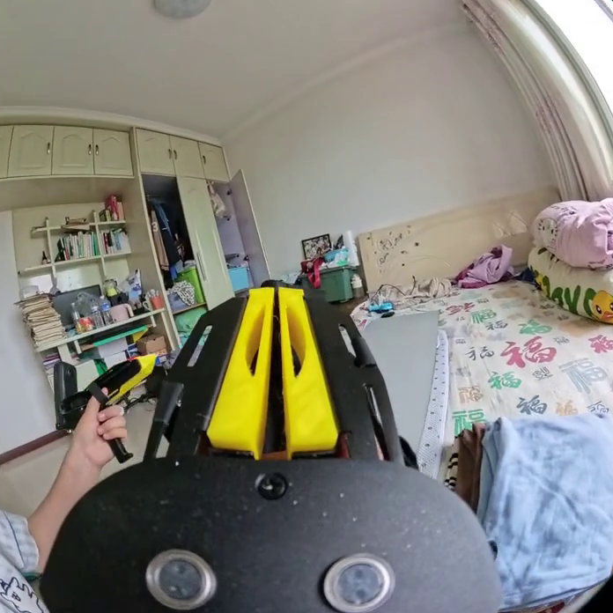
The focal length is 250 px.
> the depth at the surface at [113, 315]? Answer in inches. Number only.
77.3
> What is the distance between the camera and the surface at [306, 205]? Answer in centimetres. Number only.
300.3
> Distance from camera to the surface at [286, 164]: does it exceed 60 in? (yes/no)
yes
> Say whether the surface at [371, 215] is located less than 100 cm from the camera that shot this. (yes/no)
no
